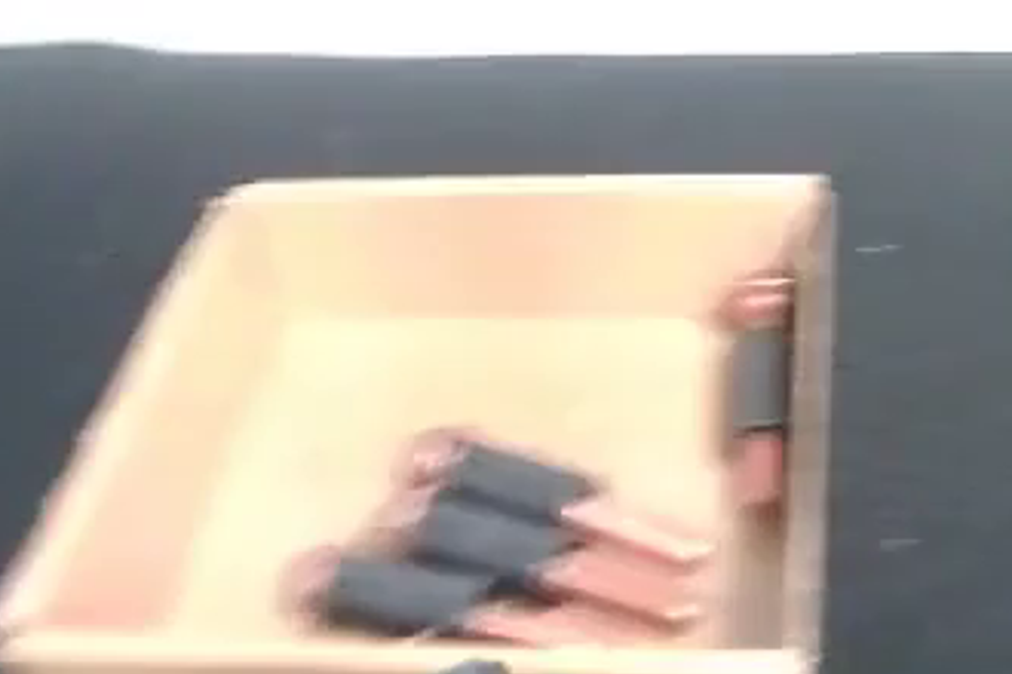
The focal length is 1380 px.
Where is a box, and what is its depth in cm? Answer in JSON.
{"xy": [329, 320], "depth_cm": 39.1}
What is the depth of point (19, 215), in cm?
45.5
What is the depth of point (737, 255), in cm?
36.0
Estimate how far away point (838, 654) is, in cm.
29.0
